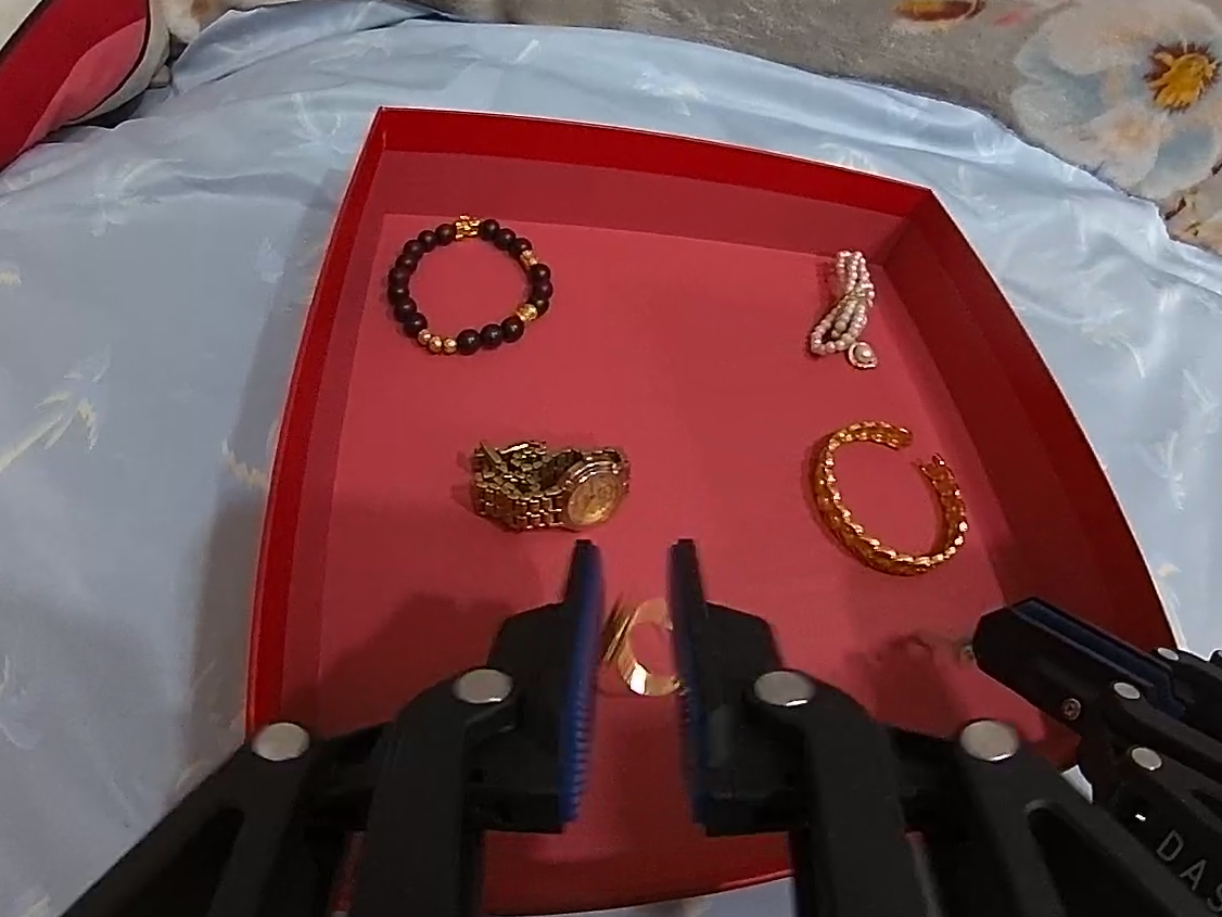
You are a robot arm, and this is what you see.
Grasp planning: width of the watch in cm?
About 2.1 cm across.
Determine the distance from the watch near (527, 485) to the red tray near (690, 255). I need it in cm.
My estimate is 13.7 cm.
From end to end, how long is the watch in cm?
around 4.3 cm
